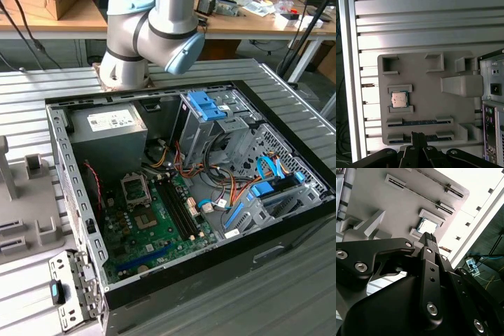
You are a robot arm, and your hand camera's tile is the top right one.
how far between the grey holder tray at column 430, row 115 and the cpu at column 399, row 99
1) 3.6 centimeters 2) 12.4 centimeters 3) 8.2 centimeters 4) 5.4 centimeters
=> 3
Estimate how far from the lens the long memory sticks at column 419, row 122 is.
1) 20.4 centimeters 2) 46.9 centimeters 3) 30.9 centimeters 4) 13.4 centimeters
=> 3
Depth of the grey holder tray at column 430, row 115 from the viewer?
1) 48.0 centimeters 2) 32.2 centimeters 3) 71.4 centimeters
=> 2
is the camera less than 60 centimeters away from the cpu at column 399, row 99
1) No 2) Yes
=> 2
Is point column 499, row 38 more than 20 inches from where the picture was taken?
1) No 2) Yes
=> 1
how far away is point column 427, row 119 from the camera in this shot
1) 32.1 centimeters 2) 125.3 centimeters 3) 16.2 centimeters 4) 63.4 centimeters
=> 1
